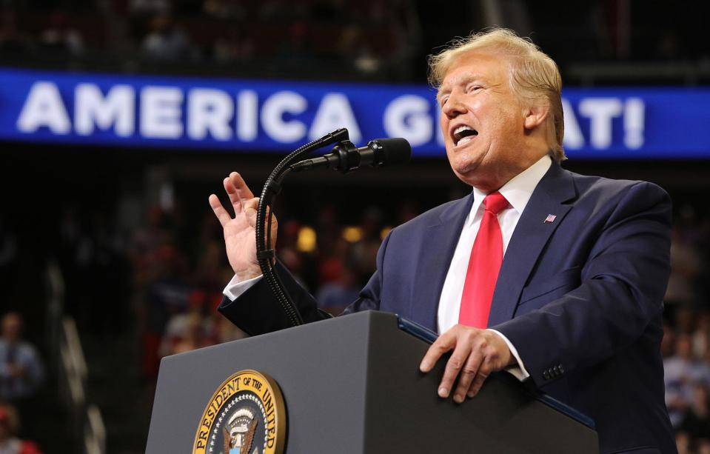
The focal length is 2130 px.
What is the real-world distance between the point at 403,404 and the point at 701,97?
1995 centimetres

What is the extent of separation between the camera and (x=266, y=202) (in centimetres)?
396

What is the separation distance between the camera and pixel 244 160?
25.2m

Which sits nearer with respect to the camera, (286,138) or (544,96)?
(544,96)

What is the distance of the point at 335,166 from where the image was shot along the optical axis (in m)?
4.04

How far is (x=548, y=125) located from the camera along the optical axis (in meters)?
4.84

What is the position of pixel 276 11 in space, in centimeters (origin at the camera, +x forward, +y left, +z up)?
(2602, 96, 264)

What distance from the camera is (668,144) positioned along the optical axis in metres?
22.9

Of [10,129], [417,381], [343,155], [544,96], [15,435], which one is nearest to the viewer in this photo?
[417,381]

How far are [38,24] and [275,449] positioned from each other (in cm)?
2169

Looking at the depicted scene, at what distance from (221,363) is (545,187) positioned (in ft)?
3.73

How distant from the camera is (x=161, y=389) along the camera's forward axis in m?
4.04

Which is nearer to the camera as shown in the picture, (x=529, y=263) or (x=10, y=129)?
(x=529, y=263)

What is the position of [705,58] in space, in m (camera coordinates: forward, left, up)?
(24.05, -3.97, 1.90)

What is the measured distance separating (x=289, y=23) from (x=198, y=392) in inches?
885

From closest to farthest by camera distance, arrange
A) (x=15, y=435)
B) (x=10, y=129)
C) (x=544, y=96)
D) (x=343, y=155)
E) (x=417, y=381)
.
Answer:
(x=417, y=381), (x=343, y=155), (x=544, y=96), (x=15, y=435), (x=10, y=129)

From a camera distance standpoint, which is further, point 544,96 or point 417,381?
point 544,96

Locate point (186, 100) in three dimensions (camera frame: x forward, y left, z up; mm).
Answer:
(22609, 1795, 1346)

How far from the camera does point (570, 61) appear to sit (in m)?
24.4

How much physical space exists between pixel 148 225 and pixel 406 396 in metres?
21.5

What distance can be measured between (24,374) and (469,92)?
480 inches

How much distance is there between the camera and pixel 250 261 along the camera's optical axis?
4.37 meters

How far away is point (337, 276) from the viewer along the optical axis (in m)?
18.0
